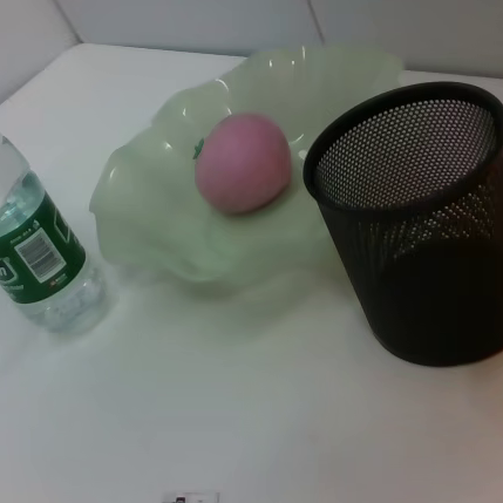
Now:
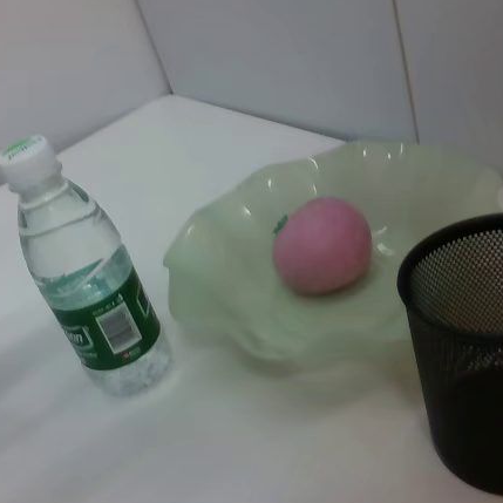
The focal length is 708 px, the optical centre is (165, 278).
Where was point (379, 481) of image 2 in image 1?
[325, 377]
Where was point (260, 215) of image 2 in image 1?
[181, 145]
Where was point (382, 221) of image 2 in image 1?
[298, 127]
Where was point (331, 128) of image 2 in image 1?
[240, 47]
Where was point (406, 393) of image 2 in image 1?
[341, 290]
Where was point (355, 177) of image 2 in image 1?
[266, 89]
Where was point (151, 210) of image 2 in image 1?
[76, 162]
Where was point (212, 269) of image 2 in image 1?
[139, 206]
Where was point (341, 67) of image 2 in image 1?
out of view
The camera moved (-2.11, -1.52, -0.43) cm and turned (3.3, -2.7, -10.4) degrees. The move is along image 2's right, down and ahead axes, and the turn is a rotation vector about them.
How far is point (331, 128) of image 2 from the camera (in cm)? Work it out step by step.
Match in image 1: (240, 47)
Lens distortion: small
With the camera's turn undone = (240, 47) rotated by (-3.3, 2.7, 10.4) degrees = (309, 110)
Disparity in x = 309 − 331 = -22 px
Pixels from centre = 309 − 165 = 144 px
Depth = (focal length × move right − pixels from centre × move ahead) ÷ disparity = (708 × (-2.11) − 144 × (-0.43)) ÷ (-22) = (-1493.88 − (-61.92)) ÷ (-22) = -1431.96 ÷ (-22) = 65.1 cm
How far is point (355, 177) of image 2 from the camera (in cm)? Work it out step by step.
Match in image 1: (266, 89)
Lens distortion: small
With the camera's turn undone = (266, 89) rotated by (-3.3, 2.7, 10.4) degrees = (327, 155)
Disparity in x = 327 − 355 = -28 px
Pixels from centre = 327 − 165 = 162 px
Depth = (focal length × move right − pixels from centre × move ahead) ÷ disparity = (708 × (-2.11) − 162 × (-0.43)) ÷ (-28) = (-1493.88 − (-69.66)) ÷ (-28) = -1424.22 ÷ (-28) = 50.9 cm
